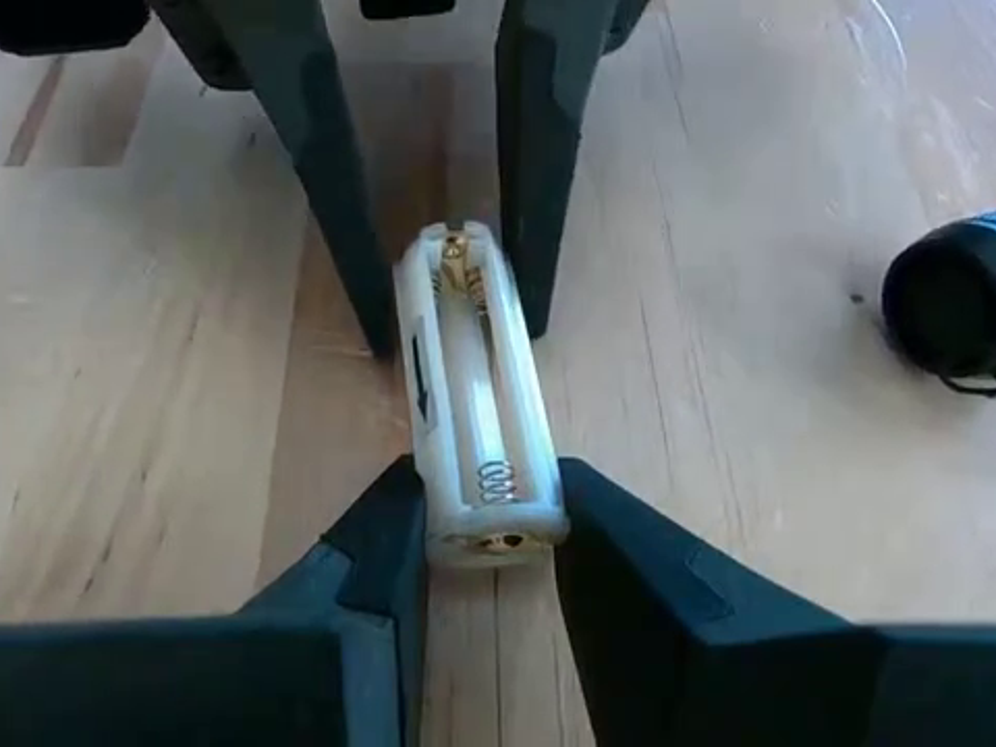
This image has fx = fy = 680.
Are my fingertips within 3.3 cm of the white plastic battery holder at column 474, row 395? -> Yes
